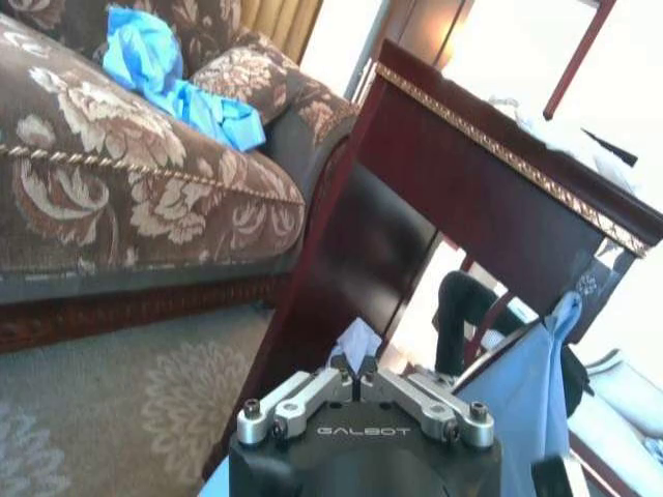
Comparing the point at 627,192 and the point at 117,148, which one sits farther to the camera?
the point at 117,148

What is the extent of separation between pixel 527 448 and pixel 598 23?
2940mm

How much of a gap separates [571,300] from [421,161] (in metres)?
0.281

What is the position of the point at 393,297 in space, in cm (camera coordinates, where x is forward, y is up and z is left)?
(135.8, -13.5, -23.1)

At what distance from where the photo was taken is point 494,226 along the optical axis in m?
0.544

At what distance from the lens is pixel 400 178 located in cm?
61.8

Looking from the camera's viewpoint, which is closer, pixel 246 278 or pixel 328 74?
pixel 246 278

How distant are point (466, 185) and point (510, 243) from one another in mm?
98

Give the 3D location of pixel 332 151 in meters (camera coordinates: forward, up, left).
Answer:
(1.315, 0.295, 0.014)

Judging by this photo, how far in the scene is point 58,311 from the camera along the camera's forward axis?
713mm

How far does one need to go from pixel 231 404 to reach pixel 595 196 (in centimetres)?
94.5

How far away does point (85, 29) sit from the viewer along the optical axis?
38.90 inches

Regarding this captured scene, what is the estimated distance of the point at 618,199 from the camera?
46.2cm

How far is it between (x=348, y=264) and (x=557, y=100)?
8.230ft

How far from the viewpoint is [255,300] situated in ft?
4.193

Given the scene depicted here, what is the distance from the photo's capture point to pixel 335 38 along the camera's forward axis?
2.752 m

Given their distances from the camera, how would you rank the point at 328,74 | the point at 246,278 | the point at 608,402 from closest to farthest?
the point at 246,278 < the point at 608,402 < the point at 328,74

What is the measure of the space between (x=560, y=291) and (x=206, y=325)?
1.044m

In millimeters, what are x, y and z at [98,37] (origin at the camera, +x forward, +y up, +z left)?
(1015, 488, 715)

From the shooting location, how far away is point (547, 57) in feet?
8.435

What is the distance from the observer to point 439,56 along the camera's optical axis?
9.247 ft

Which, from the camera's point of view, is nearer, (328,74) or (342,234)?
(342,234)

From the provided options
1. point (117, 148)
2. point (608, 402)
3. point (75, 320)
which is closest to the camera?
point (117, 148)
